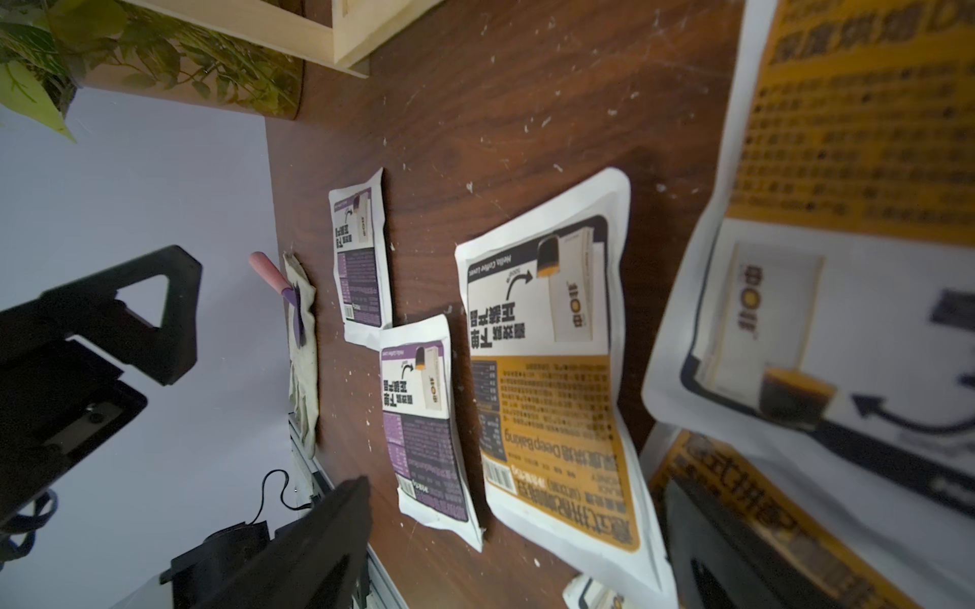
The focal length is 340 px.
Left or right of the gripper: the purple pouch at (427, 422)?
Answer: left
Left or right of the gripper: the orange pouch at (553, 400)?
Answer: right
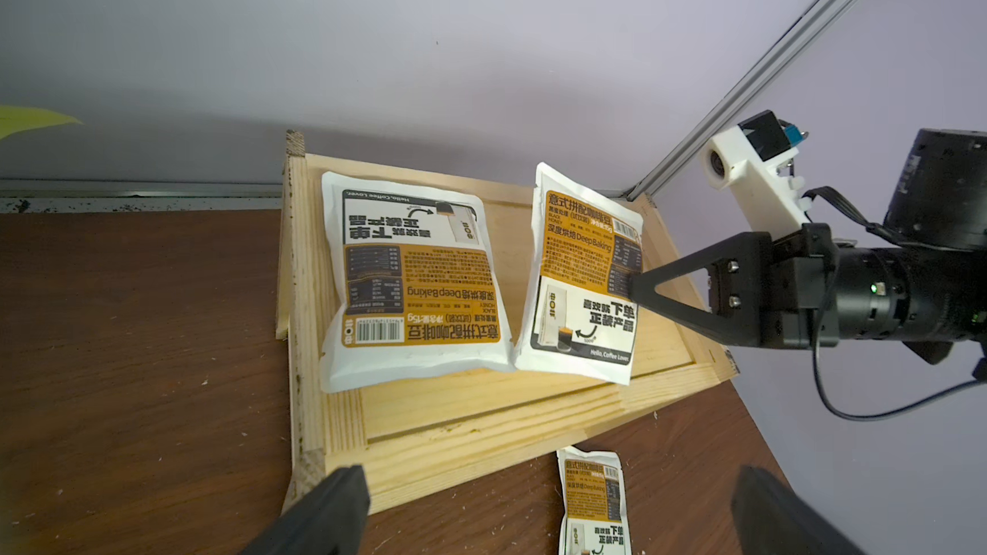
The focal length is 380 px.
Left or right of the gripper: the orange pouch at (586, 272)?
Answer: right
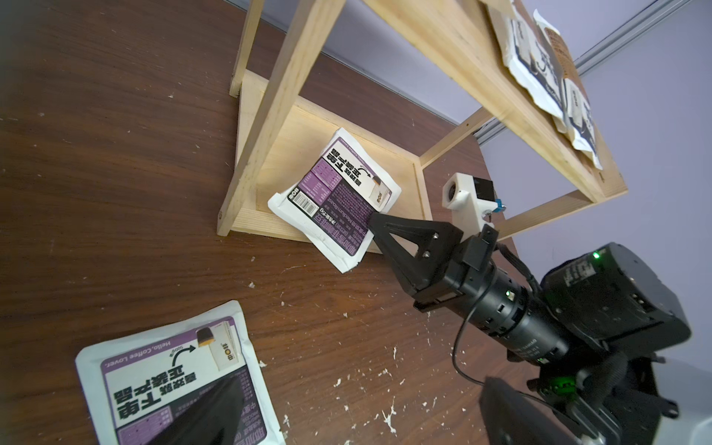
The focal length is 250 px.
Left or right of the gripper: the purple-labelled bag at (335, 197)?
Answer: left
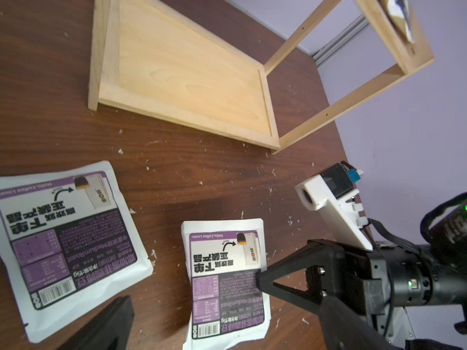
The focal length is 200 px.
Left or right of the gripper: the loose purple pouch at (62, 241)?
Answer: left
